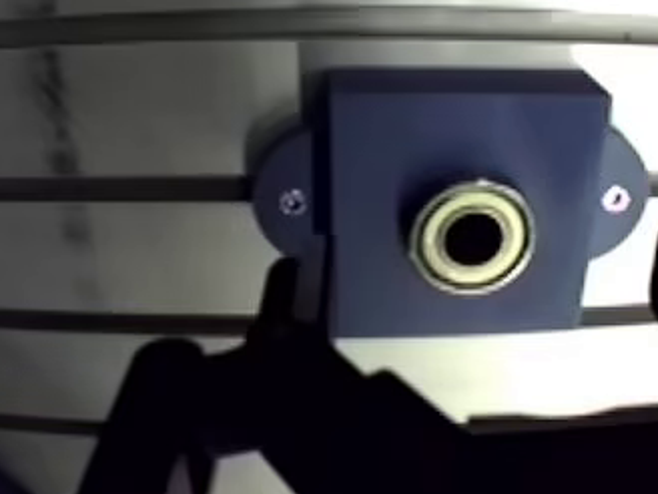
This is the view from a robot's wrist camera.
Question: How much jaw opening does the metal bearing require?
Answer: About 34 millimeters

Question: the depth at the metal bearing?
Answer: About 206 millimeters

